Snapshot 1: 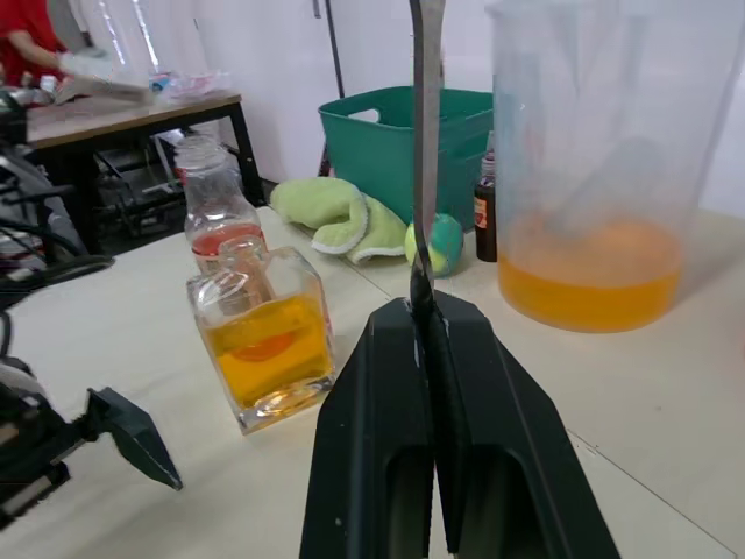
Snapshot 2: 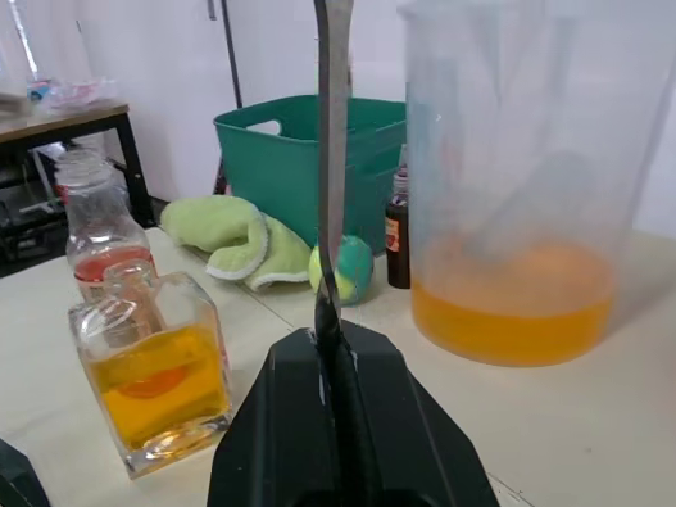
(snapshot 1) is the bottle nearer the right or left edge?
left
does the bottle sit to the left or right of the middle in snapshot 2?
left
